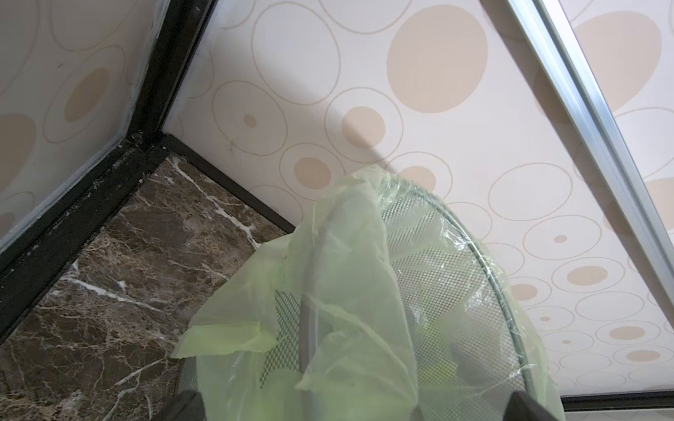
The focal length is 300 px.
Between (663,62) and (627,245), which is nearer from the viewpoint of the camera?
(663,62)

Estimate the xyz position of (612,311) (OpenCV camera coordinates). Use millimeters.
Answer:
(535, 182, 547)

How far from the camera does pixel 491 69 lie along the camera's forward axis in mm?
328

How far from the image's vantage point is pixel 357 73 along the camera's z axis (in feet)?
1.192

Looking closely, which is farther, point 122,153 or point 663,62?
point 122,153

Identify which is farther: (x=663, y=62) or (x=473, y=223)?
(x=473, y=223)

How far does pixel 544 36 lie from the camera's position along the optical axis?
27.4 centimetres

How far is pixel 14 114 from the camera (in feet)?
0.761

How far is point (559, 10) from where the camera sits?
0.854 feet

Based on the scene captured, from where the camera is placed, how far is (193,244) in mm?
409

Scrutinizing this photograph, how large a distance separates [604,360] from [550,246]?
448 mm

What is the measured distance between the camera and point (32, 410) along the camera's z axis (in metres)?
0.261

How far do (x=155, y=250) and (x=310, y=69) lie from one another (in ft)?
0.900

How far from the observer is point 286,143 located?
1.477 feet

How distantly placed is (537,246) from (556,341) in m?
0.342

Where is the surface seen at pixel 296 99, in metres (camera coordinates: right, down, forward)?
(-0.050, -0.131, 0.403)

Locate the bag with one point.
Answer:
(346, 292)

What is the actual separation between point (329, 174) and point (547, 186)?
0.310 meters
